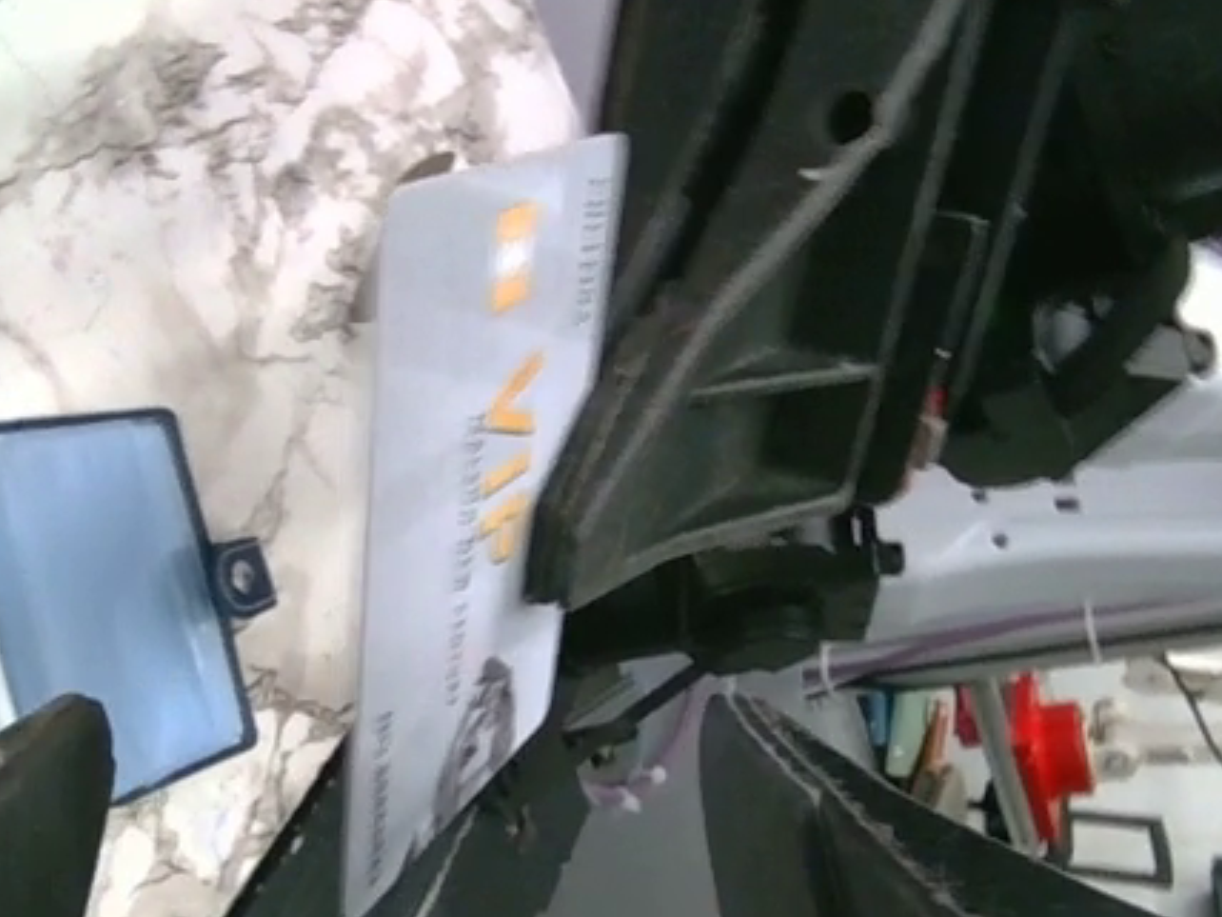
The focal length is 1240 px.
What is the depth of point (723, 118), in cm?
18.0
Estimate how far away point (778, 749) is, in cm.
12.0
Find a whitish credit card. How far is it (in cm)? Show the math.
Position in the image: (475, 524)
Edge pixels: (414, 855), (507, 164)
Size in the image = sqrt((507 - 414)**2 + (855 - 164)**2) = 697 px
Real size ~ 8.3 cm
Depth = focal length * real size / size in the image = 1240 * 8.3 / 697 = 14.8 cm
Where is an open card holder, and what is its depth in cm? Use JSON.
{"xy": [107, 595], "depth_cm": 32.3}
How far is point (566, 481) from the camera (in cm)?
15.6
